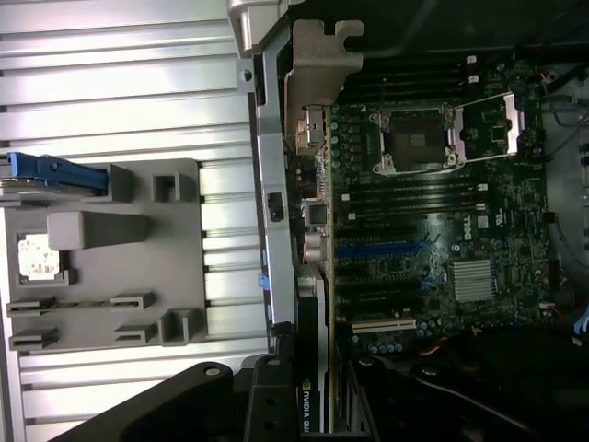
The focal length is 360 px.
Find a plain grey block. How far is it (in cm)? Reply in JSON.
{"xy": [75, 230], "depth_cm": 26.6}
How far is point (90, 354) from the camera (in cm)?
41.5
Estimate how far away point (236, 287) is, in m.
0.415
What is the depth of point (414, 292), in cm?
39.9
